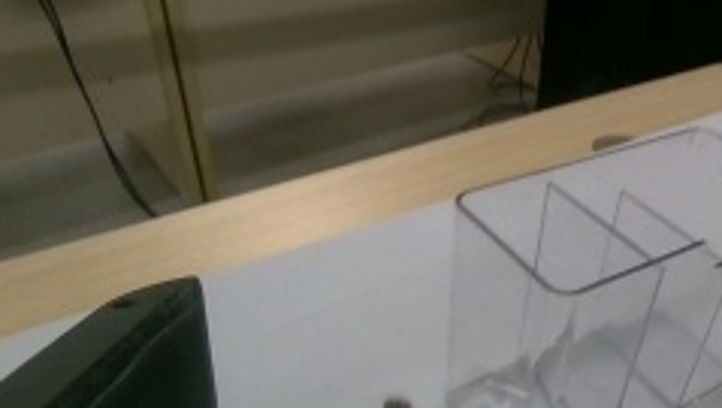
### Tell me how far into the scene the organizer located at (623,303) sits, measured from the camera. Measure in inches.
7.5in

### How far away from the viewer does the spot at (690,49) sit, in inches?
52.0in

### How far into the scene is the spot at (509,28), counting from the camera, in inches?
72.9in

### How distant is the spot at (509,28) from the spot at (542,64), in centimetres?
46.6cm

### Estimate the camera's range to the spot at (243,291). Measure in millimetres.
338mm

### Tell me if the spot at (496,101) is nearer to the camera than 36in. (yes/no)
No

